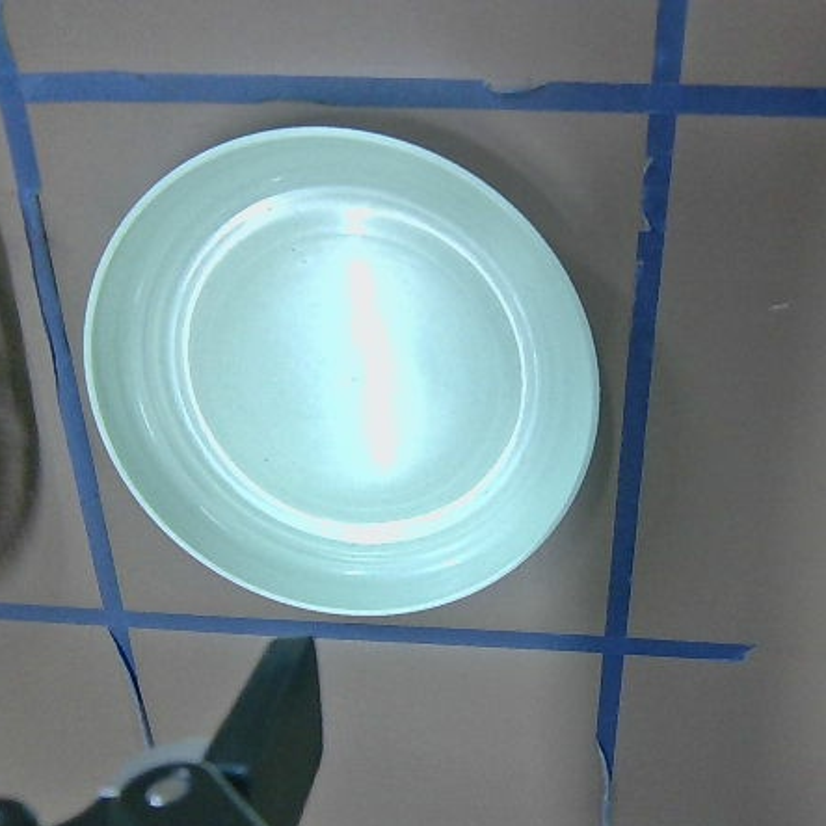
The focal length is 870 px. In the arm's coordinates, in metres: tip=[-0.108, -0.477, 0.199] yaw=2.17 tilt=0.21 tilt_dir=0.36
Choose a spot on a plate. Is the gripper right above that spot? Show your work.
Plate: pixel (345, 382)
Going straight down, the gripper lands at: (578, 356)
Offset right in the image ≈ -0.094 m
Offset up in the image ≈ -0.016 m
Image right, in the arm's axes = (cos(yaw), sin(yaw)) = (cos(2.17), sin(2.17)) = (-0.564, 0.826)
Image up, in the arm's axes = (-sin(yaw), cos(yaw)) = (-0.826, -0.564)
Move = offset right × image right + offset up × image up = -0.094 × (-0.564, 0.826) + (-0.016) × (-0.826, -0.564) = (0.066, -0.069) m
New position = tip + move = (-0.108, -0.477) + (0.066, -0.069) = (-0.042, -0.546) m
Length of the move = √(0.066² + (-0.069)²) = 0.095 m
Lined up (within 0.02 m)? 0.095 ≥ 0.02, so no
